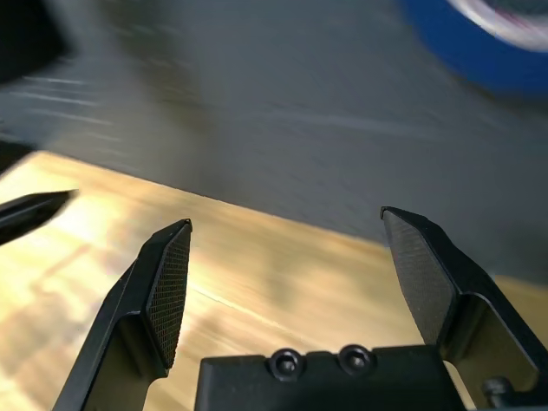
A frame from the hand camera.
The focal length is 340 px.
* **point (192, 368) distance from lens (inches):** 11
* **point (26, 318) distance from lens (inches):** 13
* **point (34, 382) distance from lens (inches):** 11
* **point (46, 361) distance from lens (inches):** 12
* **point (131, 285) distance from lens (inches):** 3
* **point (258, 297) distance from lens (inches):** 12
